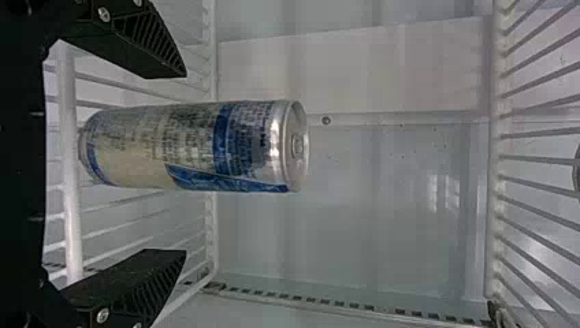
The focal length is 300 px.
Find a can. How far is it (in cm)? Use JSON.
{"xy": [216, 146], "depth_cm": 15.0}
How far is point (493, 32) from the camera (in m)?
0.25
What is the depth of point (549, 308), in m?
0.27
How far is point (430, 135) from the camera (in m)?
0.29
